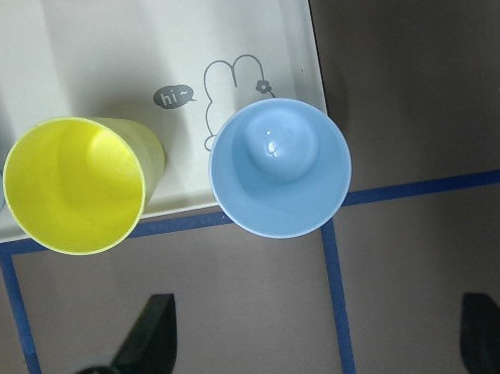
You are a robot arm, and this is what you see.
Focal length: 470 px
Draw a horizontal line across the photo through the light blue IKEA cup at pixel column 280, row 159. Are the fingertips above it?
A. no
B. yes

A. no

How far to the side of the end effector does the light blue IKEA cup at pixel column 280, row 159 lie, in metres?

0.018m to the left.

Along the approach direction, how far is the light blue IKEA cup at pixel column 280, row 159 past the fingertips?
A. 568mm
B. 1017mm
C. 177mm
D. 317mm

C. 177mm

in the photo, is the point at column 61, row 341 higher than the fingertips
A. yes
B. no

B. no

